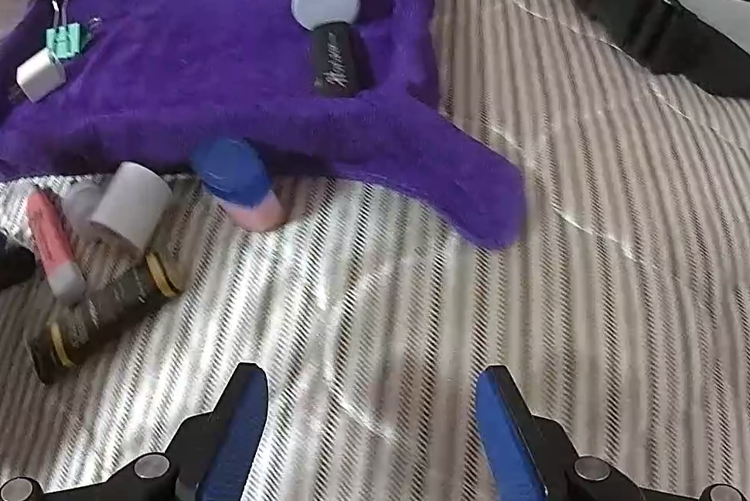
how wide the blue oval lid is in centimeters? Answer in a sentence.
Answer: The breadth of the blue oval lid is about 2.2 cm.
